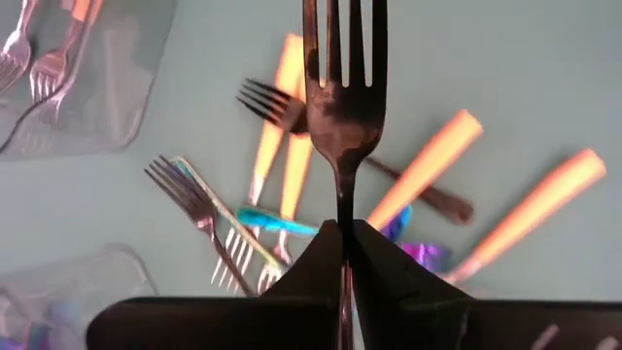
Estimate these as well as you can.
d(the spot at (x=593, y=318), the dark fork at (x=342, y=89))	3.3 in.
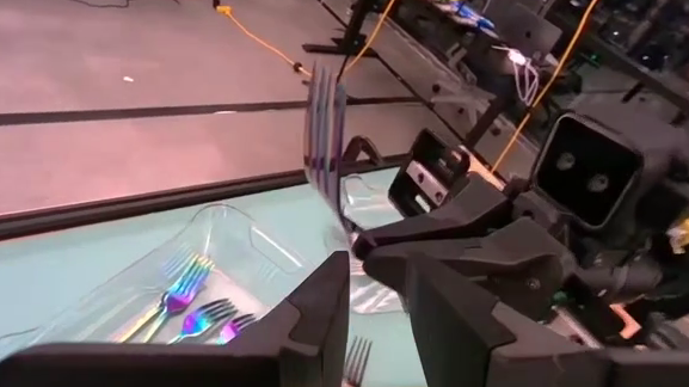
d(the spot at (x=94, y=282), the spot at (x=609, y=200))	18.3 in.
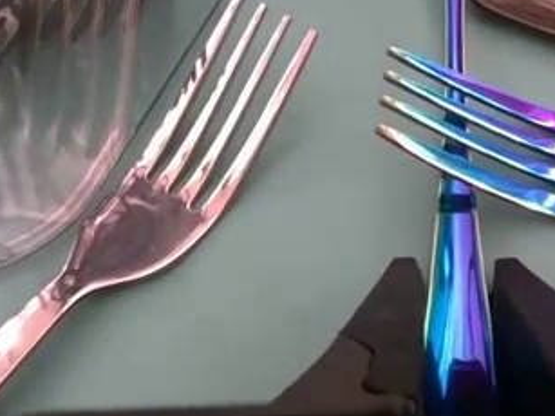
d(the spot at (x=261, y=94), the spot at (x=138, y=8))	1.4 in.
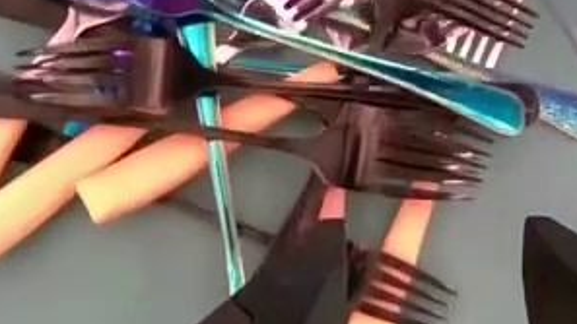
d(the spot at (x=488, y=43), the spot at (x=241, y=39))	4.3 in.
